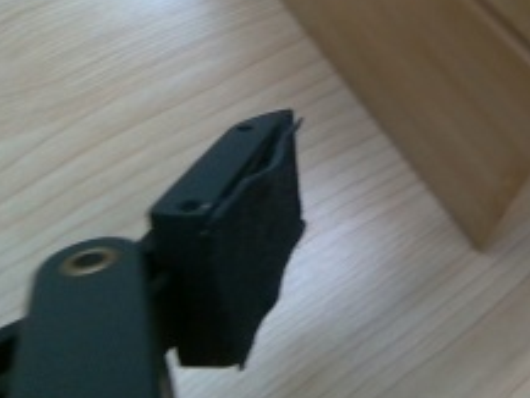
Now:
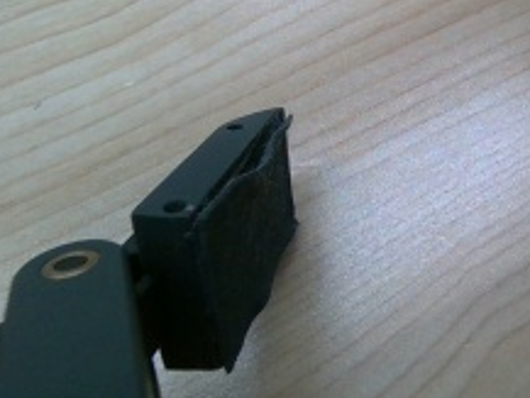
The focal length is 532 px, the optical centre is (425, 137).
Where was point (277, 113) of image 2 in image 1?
on the gripper
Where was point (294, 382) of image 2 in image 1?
out of view
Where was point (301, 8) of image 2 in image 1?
[126, 190]
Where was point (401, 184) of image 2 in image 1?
hidden
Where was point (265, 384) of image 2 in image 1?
out of view
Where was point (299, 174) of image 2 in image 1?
hidden
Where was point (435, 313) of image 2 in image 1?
out of view
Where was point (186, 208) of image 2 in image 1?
on the gripper
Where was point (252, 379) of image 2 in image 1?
out of view
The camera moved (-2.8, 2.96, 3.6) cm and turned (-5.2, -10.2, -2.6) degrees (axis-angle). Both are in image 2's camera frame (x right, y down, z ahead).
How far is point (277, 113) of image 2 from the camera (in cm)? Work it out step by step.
Same point in image 1: it moves with the camera, so can't triangulate
Estimated depth ≈ 8.8 cm
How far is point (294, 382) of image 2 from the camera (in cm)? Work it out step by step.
Same point in image 1: out of view, so can't triangulate
Estimated depth ≈ 9.3 cm
